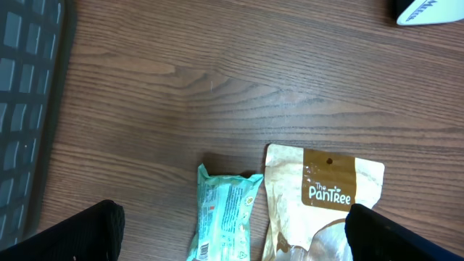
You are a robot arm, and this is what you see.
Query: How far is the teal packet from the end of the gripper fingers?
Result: 17.6 cm
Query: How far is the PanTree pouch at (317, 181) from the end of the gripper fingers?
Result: 20.7 cm
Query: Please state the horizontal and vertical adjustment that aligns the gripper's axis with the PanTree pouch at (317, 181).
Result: right: 10.0 cm / down: 10.1 cm
